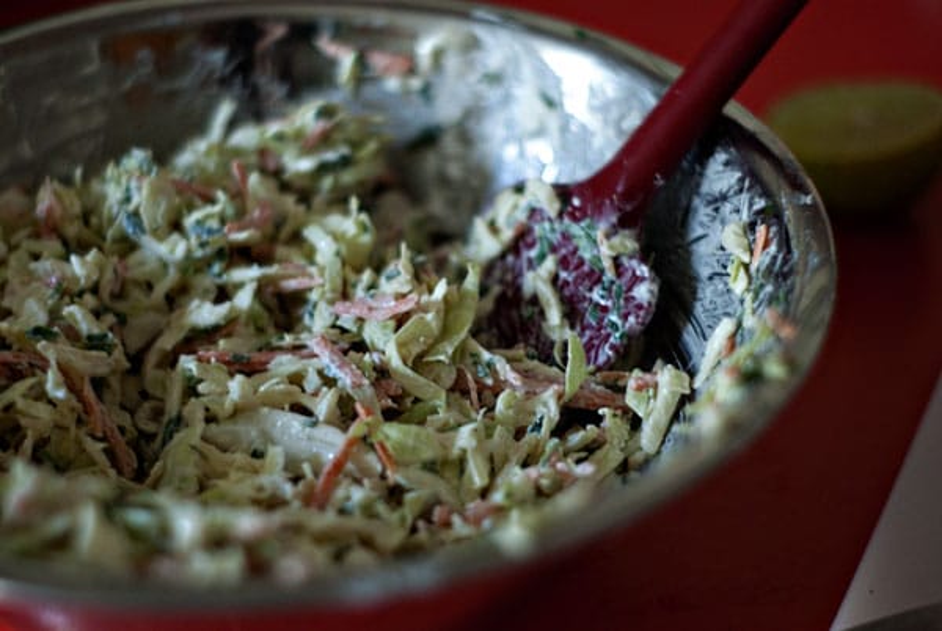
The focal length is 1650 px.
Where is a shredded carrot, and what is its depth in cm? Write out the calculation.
Location: (248, 358)
Edges: (197, 360), (316, 355)
Size in pixels = √((316 − 197)² + (360 − 355)²) = 119 px
Actual size ≈ 3.5 cm
Depth = focal length × actual size / size in pixels = 1650 × 3.5 / 119 = 48.5 cm
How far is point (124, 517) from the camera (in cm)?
38.0
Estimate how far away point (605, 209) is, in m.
0.503
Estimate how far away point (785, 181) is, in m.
0.467
